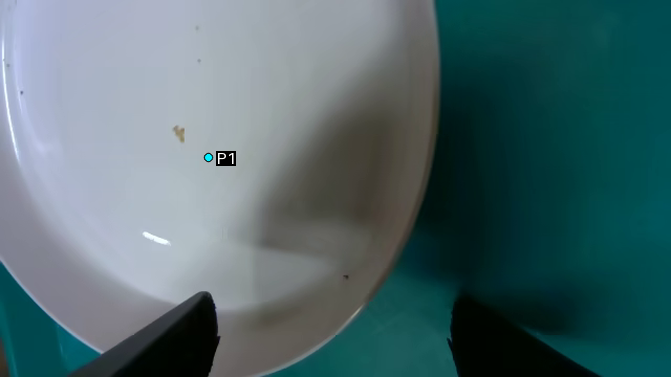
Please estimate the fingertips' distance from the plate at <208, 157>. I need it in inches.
Approximately 2.6 inches.
